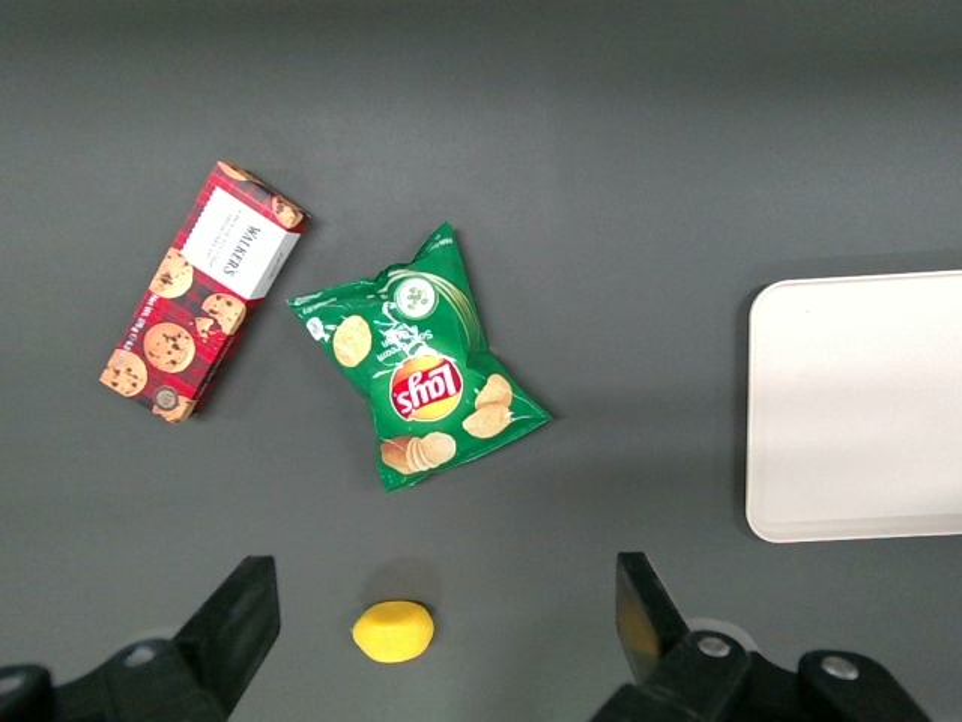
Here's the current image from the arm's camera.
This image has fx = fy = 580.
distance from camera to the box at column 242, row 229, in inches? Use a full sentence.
The box at column 242, row 229 sits 19.0 inches from the camera.

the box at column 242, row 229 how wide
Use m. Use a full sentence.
The physical width of the box at column 242, row 229 comes out to 0.084 metres.

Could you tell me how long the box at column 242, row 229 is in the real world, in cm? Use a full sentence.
The actual length of the box at column 242, row 229 is close to 22.4 centimetres.

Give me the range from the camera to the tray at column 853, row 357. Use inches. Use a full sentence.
Looking through the camera, the tray at column 853, row 357 is about 21.4 inches away.

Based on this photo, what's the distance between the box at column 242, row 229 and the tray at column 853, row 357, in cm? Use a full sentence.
The distance separating the box at column 242, row 229 and the tray at column 853, row 357 is roughly 56.0 centimetres.

